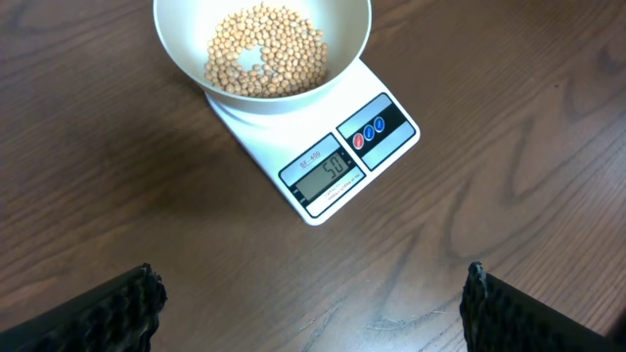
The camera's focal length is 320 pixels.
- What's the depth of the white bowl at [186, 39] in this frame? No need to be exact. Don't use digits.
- two hundred sixty-four millimetres
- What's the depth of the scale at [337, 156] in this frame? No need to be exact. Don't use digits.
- three hundred six millimetres
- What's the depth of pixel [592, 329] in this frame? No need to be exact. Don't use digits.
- three hundred three millimetres
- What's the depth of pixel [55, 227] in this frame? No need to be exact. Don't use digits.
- two hundred seventy-six millimetres
